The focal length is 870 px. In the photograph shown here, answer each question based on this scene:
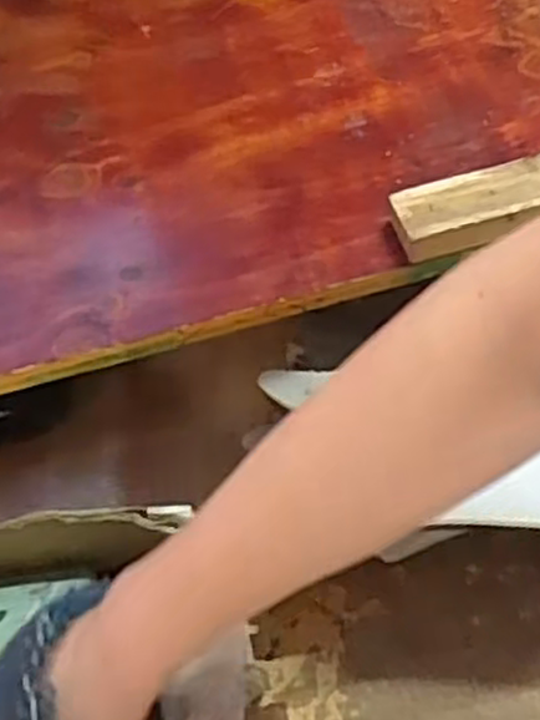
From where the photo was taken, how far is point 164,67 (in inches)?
22.14

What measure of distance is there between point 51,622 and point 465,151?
0.320m

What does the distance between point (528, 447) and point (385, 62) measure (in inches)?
12.48

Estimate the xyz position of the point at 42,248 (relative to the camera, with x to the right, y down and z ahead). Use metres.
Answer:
(-0.126, -0.065, 0.490)

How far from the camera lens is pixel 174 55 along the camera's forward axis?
56.9cm

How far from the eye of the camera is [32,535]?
0.508m

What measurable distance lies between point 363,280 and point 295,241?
0.149 feet

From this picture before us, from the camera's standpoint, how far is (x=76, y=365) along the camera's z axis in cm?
45.6

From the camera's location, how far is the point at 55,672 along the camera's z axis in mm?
366

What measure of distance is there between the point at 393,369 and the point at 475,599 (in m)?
0.255

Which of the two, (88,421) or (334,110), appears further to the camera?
(88,421)

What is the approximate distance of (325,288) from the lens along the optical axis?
452mm

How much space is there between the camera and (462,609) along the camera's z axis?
1.696 ft

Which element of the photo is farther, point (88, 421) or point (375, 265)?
point (88, 421)

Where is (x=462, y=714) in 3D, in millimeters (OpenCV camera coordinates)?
(102, 178, 484)

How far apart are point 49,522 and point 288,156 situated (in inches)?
9.53

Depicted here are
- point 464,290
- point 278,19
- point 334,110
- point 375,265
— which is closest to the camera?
point 464,290

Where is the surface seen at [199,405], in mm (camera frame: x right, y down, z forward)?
(-46, 26, 607)

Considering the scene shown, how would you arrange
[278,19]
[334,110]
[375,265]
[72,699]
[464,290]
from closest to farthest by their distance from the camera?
[464,290] < [72,699] < [375,265] < [334,110] < [278,19]

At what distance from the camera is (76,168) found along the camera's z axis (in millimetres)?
523

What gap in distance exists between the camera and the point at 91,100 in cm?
55.6

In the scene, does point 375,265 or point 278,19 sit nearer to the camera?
point 375,265

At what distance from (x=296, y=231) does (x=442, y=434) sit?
19.0 centimetres
